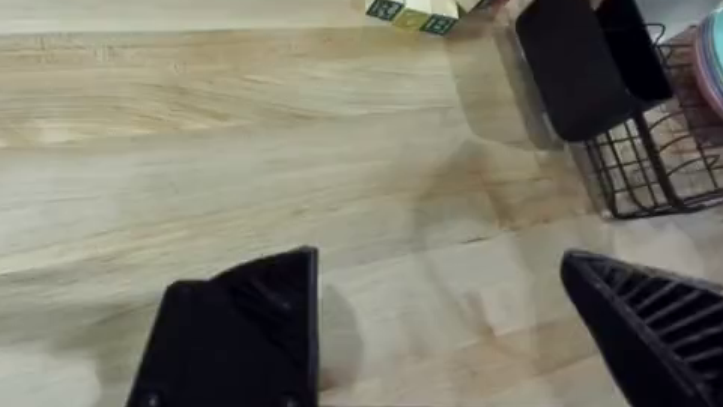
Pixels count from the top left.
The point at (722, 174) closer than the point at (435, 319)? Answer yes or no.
No.

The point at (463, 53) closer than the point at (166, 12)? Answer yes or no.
No.

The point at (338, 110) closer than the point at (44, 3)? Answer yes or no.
No.

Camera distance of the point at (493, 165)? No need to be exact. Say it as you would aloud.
Fifty-seven centimetres.

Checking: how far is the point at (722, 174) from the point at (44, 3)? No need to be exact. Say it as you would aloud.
Seventy-seven centimetres.

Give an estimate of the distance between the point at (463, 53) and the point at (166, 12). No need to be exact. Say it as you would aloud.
Thirty-one centimetres.

